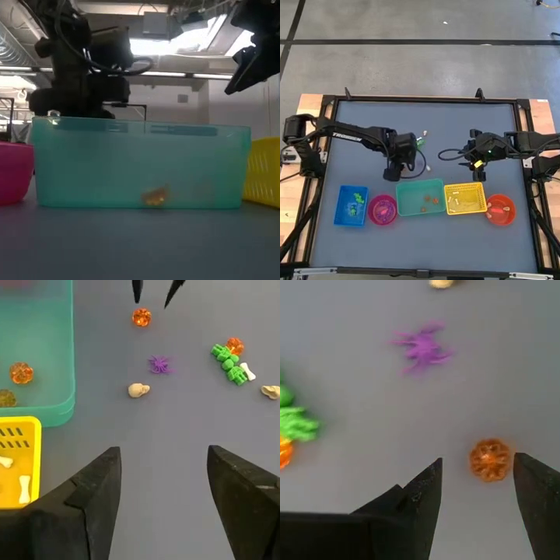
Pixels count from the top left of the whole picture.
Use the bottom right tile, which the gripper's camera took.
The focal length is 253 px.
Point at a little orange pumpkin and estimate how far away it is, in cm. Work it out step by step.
Pixel: (491, 460)
Edge pixels: (490, 439), (490, 481)
Span in the image = 481 - 439 = 42 px
True span ~ 2.3 cm
Distance = focal length * true span / span in the image = 253 * 2.3 / 42 = 13.9 cm
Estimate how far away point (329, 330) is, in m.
0.143
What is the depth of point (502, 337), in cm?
13.7
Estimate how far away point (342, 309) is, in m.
0.142
